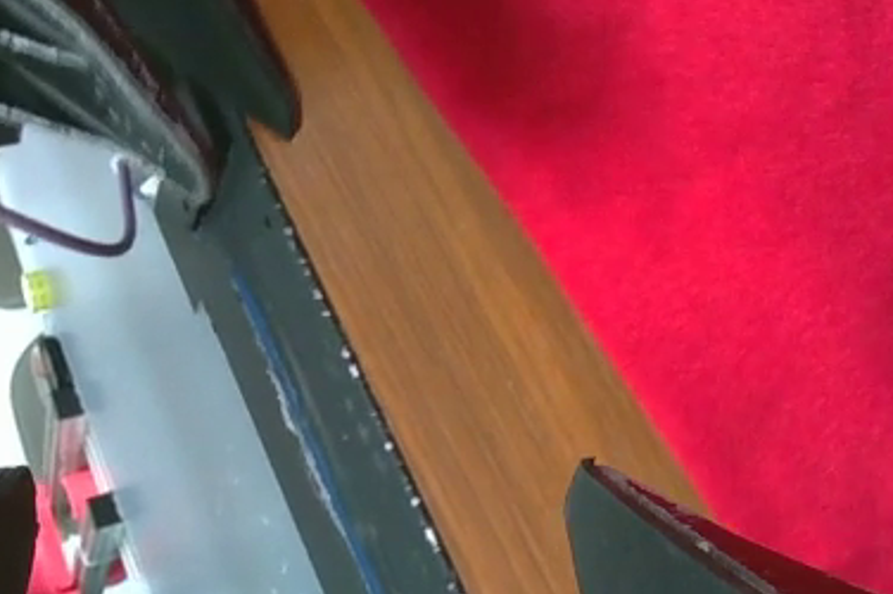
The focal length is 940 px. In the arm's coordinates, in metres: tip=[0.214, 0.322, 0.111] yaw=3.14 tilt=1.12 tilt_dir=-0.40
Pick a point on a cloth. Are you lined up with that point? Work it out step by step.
Cloth: pixel (725, 24)
Where the gripper would land if it went straight down: (716, 348)
Error right in the picture ≈ -0.016 m
Error up in the picture ≈ 0.059 m
Picture right, in the arm's axes = (cos(yaw), sin(yaw)) = (cos(3.14), sin(3.14)) = (-1.000, 0.002)
Picture up, in the arm's axes = (-sin(yaw), cos(yaw)) = (-0.002, -1.000)
Move = error right × picture right + error up × picture up = -0.016 × (-1.000, 0.002) + 0.059 × (-0.002, -1.000) = (0.016, -0.059) m
Goal = tip + move = (0.214, 0.322) + (0.016, -0.059) = (0.230, 0.263) m
Distance to move = √(0.016² + (-0.059)²) = 0.061 m
Lined up (within 0.02 m)? 0.061 ≥ 0.02, so no
